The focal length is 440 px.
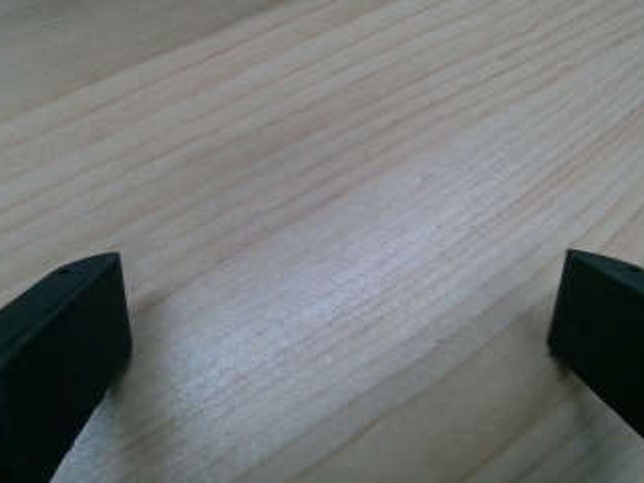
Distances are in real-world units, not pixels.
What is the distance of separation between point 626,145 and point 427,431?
11.9cm

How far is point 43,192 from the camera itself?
138 mm

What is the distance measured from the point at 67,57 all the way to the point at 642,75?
8.77 inches

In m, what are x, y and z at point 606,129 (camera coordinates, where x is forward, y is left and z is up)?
(0.156, -0.097, 0.038)

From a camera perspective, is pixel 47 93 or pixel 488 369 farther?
pixel 47 93

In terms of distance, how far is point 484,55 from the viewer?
0.174 meters

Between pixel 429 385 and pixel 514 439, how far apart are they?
0.073 ft

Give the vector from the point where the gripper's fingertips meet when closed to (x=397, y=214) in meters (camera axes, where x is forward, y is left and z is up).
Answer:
(0.021, -0.021, 0.016)

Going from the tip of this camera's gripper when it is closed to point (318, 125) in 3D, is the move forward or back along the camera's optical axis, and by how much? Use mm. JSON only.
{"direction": "forward", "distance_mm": 41}

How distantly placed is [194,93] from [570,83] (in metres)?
0.140

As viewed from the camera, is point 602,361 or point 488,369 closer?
point 602,361

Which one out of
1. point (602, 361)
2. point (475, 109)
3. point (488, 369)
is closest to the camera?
point (602, 361)

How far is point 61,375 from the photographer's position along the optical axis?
6.8 cm

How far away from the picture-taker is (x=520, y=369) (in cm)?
11.4

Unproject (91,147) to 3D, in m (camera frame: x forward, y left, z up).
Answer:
(0.147, 0.081, 0.033)

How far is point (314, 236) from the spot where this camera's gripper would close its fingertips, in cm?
1.9

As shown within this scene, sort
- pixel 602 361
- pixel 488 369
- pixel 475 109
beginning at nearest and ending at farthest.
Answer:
1. pixel 602 361
2. pixel 488 369
3. pixel 475 109

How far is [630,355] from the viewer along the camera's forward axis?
0.075 meters

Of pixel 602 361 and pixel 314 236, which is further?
pixel 314 236

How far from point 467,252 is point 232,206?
0.072 meters

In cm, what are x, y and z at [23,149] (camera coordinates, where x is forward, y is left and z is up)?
(14.6, 10.5, 3.2)

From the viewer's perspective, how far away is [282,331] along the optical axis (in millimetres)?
116

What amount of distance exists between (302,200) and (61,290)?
0.079 metres

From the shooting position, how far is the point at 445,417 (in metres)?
0.108

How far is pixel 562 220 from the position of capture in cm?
13.5

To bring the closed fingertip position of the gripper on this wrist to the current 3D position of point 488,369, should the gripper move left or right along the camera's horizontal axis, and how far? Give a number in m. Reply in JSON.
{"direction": "right", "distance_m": 0.040}

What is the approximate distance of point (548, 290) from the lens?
0.127 metres
